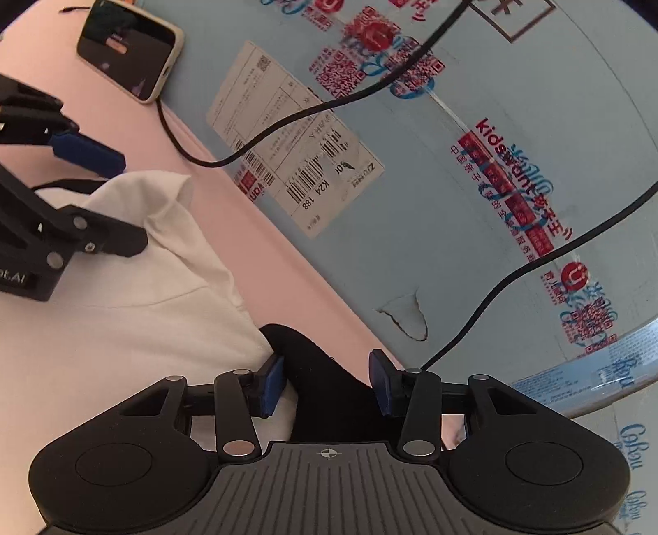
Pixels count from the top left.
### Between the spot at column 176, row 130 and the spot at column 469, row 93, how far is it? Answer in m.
around 0.197m

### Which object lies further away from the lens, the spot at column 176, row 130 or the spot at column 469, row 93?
the spot at column 176, row 130

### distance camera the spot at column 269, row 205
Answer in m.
around 0.205m

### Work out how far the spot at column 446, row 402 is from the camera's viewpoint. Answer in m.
around 0.083m

